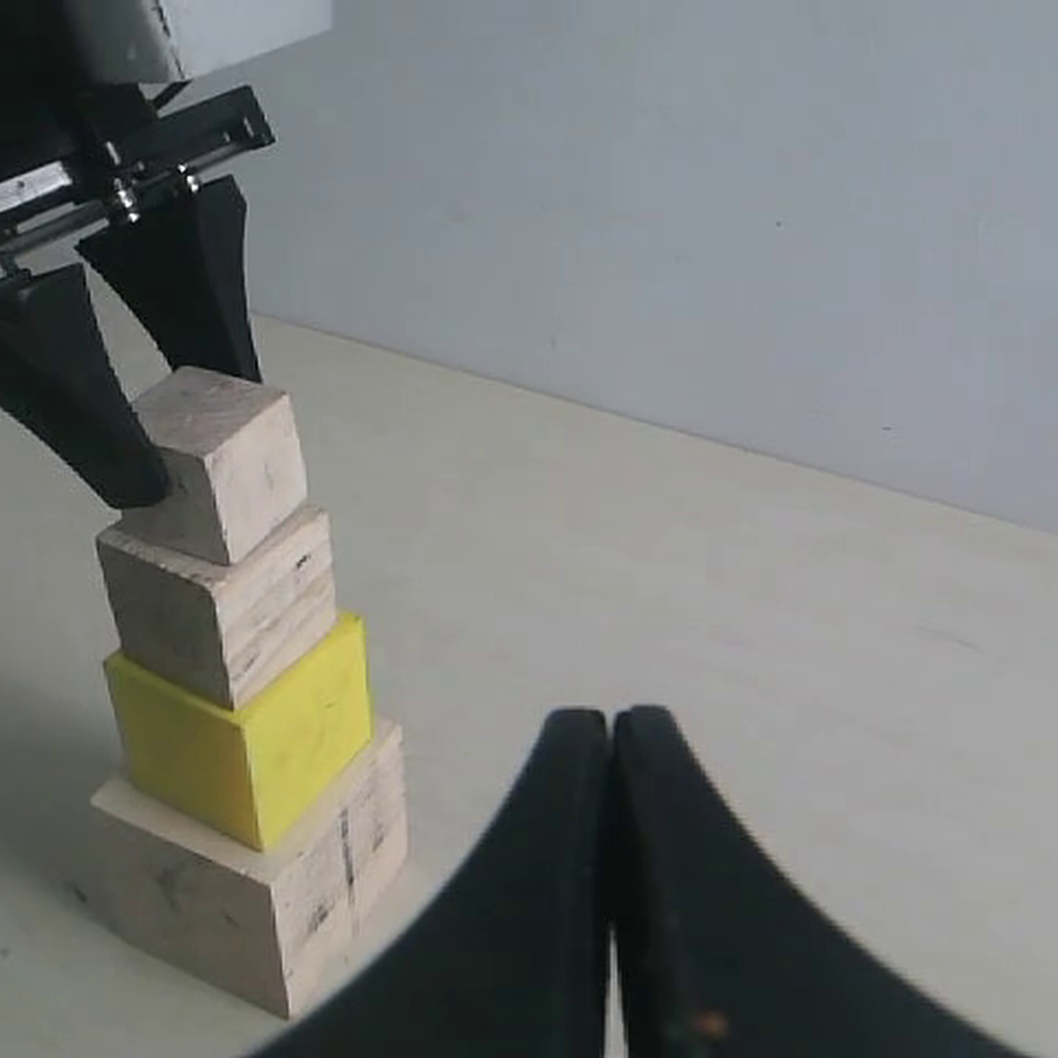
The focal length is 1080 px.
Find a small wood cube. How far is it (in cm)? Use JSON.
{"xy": [225, 439], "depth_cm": 31.3}
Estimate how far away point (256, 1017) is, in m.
0.403
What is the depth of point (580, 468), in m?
0.736
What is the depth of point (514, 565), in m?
0.641
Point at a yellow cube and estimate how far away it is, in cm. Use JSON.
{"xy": [243, 770], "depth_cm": 35.1}
